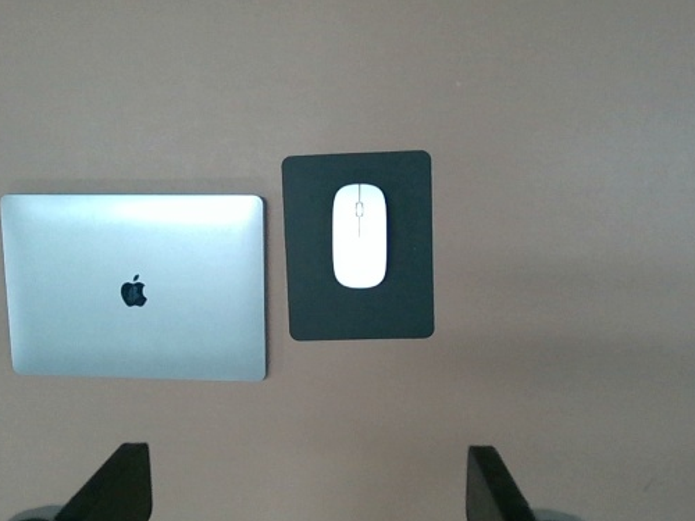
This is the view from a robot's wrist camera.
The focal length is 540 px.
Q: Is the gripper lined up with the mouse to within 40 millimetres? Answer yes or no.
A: no
